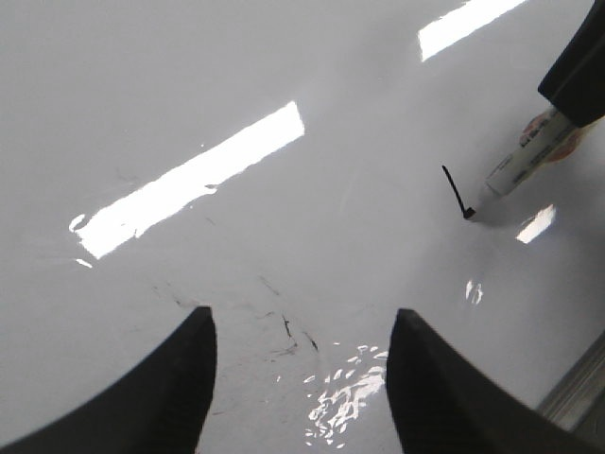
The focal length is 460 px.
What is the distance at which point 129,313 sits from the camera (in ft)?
0.703

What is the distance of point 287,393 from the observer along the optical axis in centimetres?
21.5

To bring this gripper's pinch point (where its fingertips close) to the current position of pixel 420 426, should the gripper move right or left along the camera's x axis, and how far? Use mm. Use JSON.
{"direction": "right", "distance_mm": 23}

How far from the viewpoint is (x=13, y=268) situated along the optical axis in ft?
0.693

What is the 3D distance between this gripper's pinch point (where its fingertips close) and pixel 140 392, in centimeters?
4.9

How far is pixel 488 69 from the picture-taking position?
1.077ft

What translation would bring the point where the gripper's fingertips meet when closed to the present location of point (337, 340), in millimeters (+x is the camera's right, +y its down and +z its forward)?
(17, 32, 112)

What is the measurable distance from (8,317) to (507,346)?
239mm

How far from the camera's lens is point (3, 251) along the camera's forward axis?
213 millimetres

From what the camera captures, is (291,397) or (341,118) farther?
(341,118)

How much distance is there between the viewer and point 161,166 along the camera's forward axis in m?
0.245

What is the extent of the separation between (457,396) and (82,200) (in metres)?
0.206

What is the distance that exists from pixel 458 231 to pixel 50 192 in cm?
21.6

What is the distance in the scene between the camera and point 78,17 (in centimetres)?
26.9

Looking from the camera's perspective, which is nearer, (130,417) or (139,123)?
(130,417)

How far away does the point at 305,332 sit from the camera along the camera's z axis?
8.95 inches

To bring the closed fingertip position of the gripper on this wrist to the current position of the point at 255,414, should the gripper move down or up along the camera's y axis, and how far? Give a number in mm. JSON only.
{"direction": "down", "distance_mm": 59}

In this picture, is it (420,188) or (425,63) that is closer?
(420,188)

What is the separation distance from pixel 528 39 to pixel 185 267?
0.300 meters

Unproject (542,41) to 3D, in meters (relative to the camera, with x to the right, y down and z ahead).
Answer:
(0.180, -0.126, 0.354)

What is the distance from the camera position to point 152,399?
72mm

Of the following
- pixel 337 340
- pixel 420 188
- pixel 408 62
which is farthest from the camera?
pixel 408 62

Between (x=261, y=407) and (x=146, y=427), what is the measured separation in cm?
15.6

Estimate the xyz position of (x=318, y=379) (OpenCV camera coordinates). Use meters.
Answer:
(0.007, 0.081, 0.220)

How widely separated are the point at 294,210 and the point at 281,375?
84mm

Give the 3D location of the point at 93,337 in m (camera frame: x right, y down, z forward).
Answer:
(-0.093, 0.057, 0.207)

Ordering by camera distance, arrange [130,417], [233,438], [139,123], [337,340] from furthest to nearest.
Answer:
[139,123]
[337,340]
[233,438]
[130,417]
